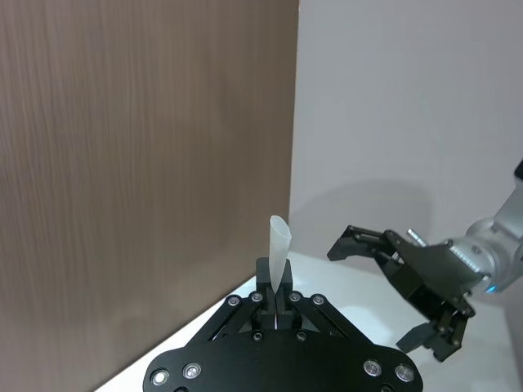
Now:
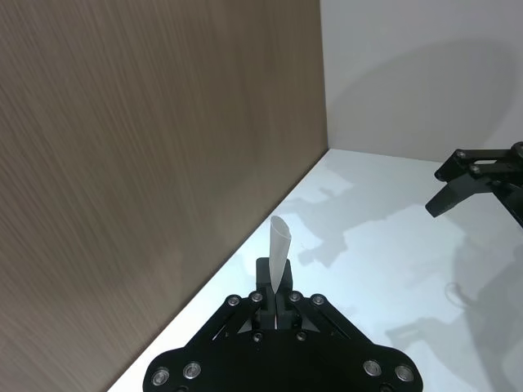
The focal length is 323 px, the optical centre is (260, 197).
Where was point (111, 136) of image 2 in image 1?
[115, 194]
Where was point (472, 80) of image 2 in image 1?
[401, 210]
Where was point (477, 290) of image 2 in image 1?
hidden
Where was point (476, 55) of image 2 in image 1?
[402, 192]
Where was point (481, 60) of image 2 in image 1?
[406, 196]
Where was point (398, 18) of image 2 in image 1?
[348, 156]
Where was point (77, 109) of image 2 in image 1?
[98, 168]
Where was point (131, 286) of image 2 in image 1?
[89, 328]
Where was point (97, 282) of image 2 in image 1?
[63, 315]
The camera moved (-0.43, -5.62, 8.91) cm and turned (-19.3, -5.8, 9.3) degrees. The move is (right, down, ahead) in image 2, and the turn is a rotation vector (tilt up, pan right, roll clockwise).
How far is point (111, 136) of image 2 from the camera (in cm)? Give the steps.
Match in image 1: (115, 194)
Lens distortion: small
Corrected for the turn = (115, 194) rotated by (19.3, 5.8, -9.3) degrees = (139, 105)
Shift in y = 105 − 136 = -31 px
Pixels from centre = 105 − 197 = -92 px
Depth = (focal length × move down − pixels from centre × move ahead) / shift = (323 × (-5.62) − (-92) × 8.91) / (-31) = (-1815.26 − (-819.72)) / (-31) = -995.54 / (-31) = 32.1 cm
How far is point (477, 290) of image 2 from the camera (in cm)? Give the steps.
Match in image 1: hidden, so can't triangulate
Depth by eye ≈ 41.5 cm
